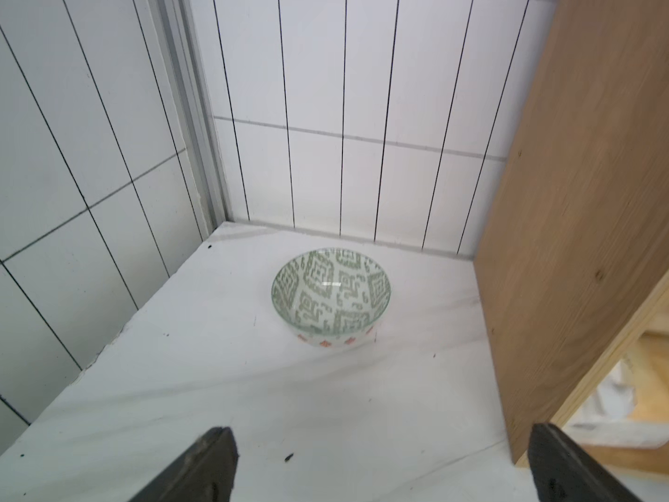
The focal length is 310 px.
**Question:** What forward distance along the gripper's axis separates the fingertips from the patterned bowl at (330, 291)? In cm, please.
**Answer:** 24.1

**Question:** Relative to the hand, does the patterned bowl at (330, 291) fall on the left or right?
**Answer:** left

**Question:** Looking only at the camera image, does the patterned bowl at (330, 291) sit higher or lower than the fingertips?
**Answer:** higher

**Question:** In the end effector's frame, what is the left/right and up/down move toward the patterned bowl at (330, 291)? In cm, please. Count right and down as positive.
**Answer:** -4.6, 10.4

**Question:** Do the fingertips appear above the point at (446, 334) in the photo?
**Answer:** no

